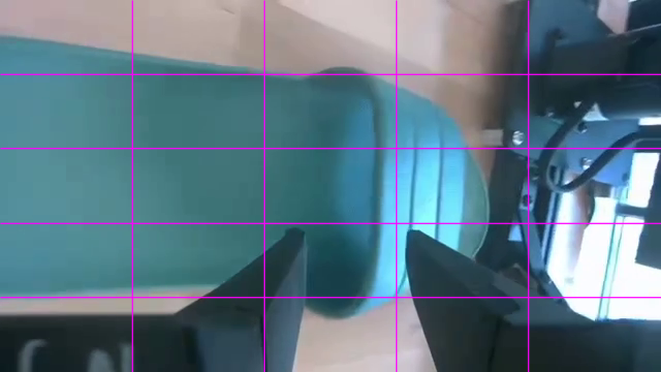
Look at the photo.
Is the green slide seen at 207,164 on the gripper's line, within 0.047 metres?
nope
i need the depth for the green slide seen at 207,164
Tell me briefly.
0.149 metres, roughly.
